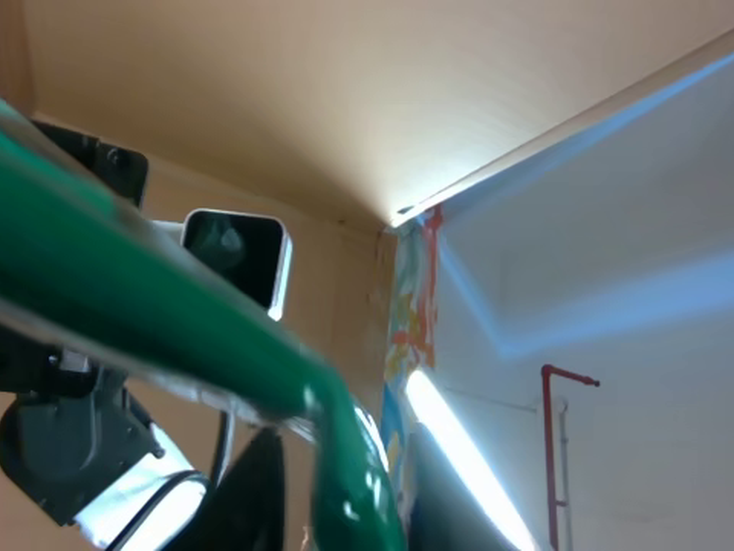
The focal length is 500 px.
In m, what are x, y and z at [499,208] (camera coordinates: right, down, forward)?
(0.771, -0.389, 2.934)

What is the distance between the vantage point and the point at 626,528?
2.21 m

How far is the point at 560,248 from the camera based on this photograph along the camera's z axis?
260.6cm

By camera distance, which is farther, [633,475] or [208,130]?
[633,475]

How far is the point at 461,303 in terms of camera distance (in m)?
2.94

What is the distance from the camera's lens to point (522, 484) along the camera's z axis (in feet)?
8.71

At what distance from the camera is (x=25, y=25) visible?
2.234 feet

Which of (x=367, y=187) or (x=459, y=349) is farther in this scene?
(x=459, y=349)

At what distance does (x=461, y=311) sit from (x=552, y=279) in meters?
0.54

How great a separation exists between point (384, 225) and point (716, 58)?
26.25 inches

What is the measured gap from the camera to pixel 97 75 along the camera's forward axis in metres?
0.76

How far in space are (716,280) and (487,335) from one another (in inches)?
46.98

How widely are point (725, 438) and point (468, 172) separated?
1.79 metres

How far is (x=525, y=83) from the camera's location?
671 millimetres

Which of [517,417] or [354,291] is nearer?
[354,291]

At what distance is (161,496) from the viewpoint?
10.13 inches

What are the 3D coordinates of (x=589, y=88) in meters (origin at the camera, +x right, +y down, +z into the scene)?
(0.295, -0.249, 0.666)
